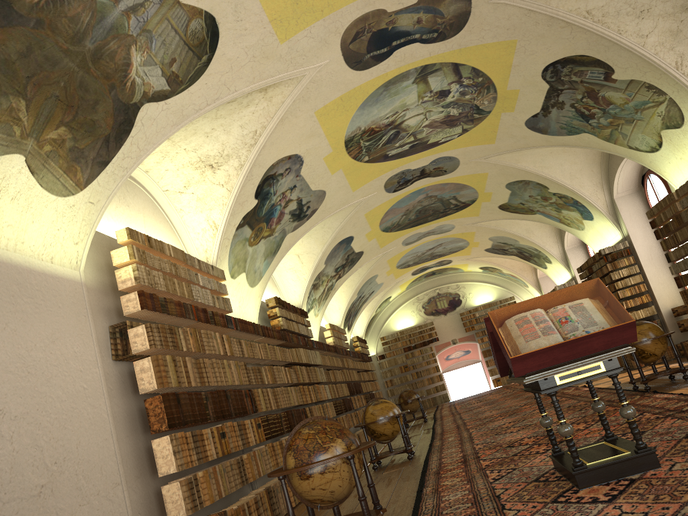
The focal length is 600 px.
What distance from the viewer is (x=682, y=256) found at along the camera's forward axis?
13.6 meters

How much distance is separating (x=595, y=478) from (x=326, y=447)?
2711 millimetres

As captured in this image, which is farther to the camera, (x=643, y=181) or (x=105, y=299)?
(x=643, y=181)

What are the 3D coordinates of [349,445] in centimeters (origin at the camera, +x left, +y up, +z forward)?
(-6, -192, 653)

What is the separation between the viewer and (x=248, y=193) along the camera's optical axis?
12.7m

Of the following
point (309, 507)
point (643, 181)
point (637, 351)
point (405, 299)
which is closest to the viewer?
point (309, 507)

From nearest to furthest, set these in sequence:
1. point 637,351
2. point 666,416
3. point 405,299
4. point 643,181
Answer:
point 666,416 → point 637,351 → point 643,181 → point 405,299

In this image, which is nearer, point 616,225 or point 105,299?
point 105,299

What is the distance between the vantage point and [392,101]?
43.4 feet

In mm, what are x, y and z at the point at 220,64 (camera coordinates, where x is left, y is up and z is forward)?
(1882, 3123, 9043)

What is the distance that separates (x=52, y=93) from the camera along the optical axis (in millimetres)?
6890

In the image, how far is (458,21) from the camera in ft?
35.6

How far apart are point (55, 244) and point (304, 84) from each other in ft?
17.9

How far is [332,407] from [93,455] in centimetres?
1245

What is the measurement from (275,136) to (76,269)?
5.17m

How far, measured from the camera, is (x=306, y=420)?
683 centimetres

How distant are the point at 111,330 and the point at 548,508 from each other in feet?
20.3

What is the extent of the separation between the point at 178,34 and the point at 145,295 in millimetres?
3619

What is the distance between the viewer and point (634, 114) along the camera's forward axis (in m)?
13.4

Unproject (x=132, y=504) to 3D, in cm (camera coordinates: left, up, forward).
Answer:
(273, -304, 770)

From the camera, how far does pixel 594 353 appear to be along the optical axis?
5918 millimetres

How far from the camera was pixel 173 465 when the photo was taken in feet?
26.0

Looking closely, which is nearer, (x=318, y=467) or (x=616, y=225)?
(x=318, y=467)
